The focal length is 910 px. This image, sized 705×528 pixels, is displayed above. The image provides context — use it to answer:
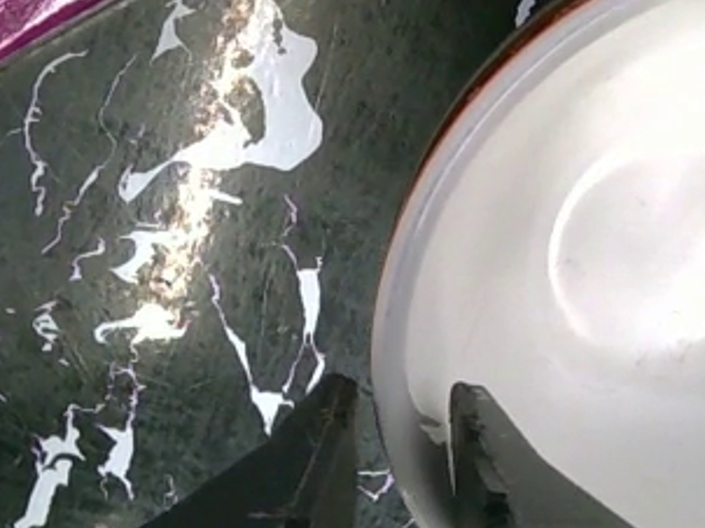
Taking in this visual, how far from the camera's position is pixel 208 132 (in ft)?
0.67

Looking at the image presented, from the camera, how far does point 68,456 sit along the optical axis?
0.783 ft

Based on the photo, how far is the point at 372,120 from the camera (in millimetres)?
198

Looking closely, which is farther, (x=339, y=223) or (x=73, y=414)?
(x=73, y=414)

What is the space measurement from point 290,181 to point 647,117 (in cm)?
8.2

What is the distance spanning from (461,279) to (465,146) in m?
0.03

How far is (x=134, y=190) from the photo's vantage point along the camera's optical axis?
0.21m

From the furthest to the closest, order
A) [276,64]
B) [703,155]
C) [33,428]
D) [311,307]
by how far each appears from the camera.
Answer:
[33,428] > [311,307] > [276,64] > [703,155]

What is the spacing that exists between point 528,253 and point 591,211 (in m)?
0.01

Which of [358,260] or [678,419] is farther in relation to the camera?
[358,260]

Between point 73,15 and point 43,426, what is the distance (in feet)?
0.36

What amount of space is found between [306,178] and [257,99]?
0.066 ft

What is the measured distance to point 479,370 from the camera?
0.513 ft

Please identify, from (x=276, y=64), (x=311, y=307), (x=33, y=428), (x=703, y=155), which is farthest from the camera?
(x=33, y=428)

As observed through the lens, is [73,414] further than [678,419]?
Yes

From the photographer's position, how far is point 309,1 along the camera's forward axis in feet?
0.62

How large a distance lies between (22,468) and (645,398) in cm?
16.1

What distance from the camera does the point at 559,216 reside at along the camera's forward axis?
0.16 m

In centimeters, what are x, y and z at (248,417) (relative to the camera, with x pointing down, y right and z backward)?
(3.8, -2.6, -22.9)

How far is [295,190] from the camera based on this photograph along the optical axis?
0.21 metres

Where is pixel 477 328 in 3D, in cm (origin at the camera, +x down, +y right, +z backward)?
(1.1, 2.2, -15.5)

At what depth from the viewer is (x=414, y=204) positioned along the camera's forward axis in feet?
0.41

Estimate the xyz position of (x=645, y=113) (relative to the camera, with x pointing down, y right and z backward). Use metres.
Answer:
(-0.026, 0.050, -0.153)
